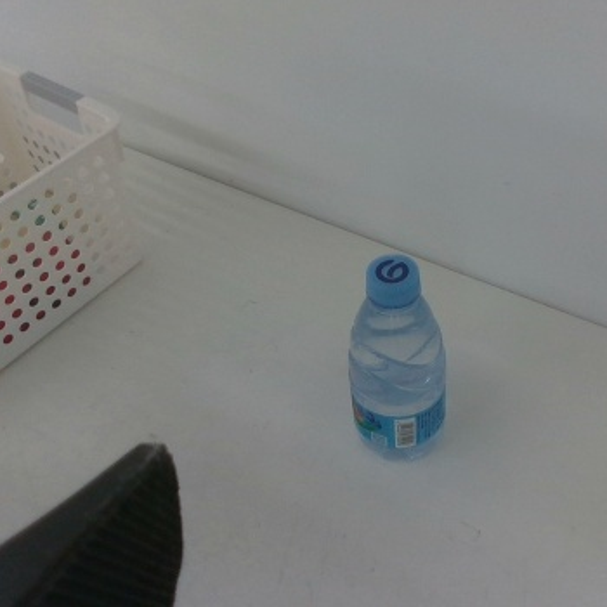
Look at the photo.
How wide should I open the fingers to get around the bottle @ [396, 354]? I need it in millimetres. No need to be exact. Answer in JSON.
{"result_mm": 61}
